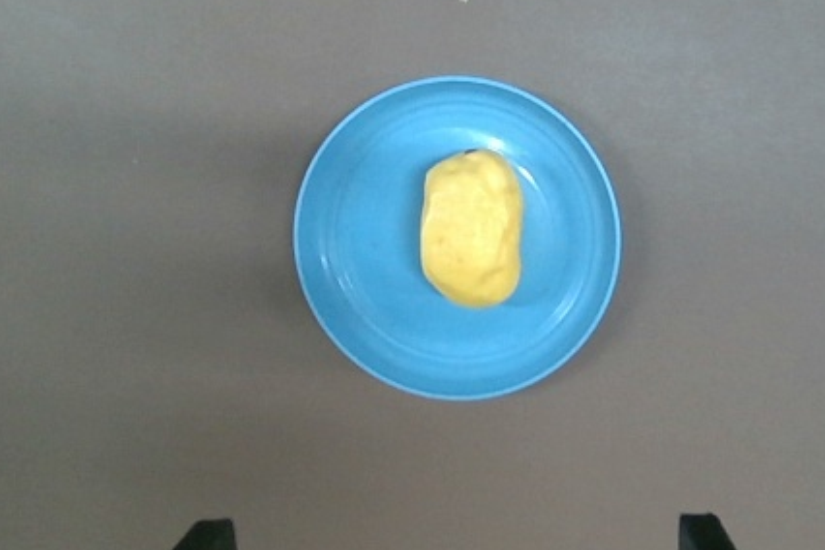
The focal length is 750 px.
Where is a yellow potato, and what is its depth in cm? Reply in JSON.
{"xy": [475, 206], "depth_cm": 41.9}
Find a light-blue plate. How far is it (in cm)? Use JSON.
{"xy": [436, 349], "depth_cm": 47.7}
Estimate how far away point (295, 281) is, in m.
0.483
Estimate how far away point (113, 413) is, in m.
0.505
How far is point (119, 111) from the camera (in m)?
0.468
